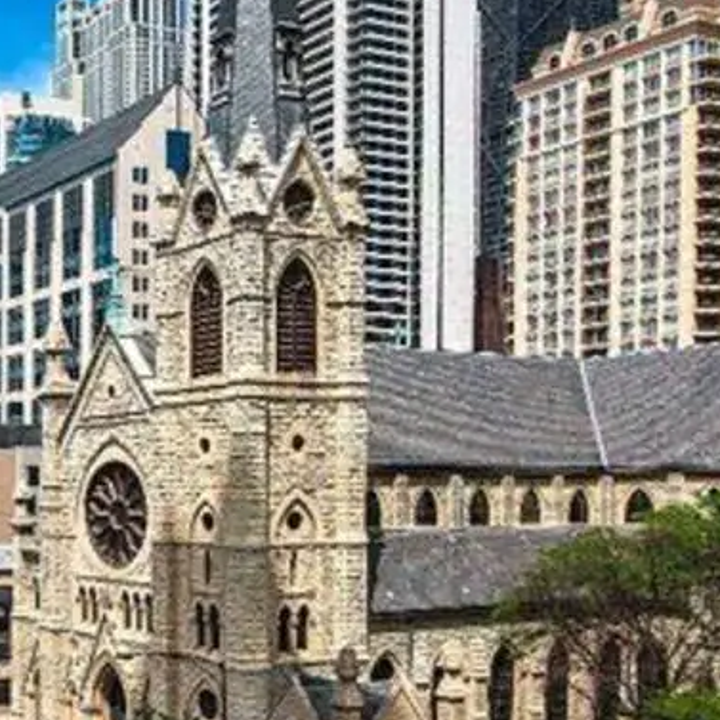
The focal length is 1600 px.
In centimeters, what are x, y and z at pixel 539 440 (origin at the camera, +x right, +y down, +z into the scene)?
(776, 346, 6979)

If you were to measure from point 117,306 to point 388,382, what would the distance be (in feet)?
39.8

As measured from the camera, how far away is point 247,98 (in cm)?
6033

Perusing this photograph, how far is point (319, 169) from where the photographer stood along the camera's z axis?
58970mm

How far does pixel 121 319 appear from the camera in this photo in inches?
2655

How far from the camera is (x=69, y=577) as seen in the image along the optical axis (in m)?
70.6

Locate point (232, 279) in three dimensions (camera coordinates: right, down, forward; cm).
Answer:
(-467, -292, 5810)

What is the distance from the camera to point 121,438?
219ft

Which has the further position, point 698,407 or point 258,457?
point 698,407

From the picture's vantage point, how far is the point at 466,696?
55983 mm

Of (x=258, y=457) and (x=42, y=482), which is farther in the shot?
(x=42, y=482)

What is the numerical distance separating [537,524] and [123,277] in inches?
854

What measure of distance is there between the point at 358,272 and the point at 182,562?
13000 mm

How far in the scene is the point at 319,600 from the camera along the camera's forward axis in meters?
58.3

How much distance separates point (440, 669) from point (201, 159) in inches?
831

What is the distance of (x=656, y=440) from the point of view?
230 feet

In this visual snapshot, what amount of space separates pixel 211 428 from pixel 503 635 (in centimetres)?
1369

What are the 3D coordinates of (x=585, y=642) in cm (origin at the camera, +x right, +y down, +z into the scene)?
(824, 1033, 5949)

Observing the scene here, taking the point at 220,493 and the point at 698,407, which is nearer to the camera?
the point at 220,493

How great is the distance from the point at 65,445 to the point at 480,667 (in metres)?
21.6

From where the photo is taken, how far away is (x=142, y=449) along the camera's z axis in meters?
65.0
